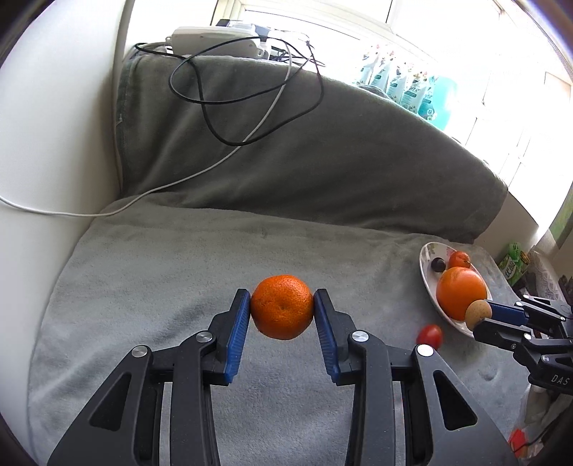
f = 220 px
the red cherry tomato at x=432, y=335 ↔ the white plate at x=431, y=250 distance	15.8 centimetres.
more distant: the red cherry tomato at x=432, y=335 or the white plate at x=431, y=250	The white plate.
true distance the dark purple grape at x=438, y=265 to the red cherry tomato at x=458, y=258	4.3 centimetres.
